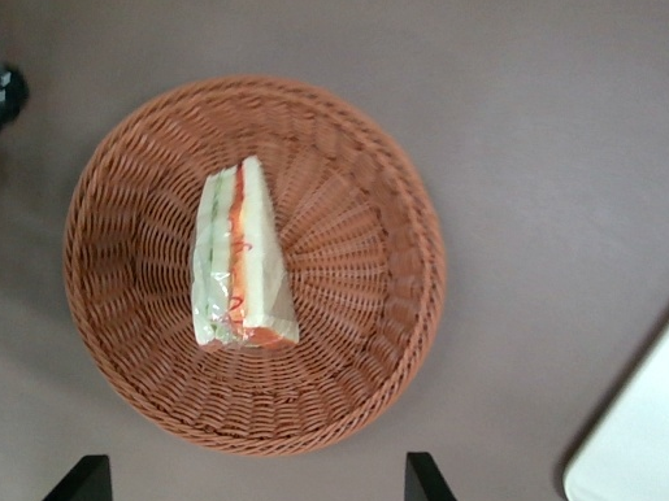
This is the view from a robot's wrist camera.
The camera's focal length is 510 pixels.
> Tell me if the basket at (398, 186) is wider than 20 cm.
yes
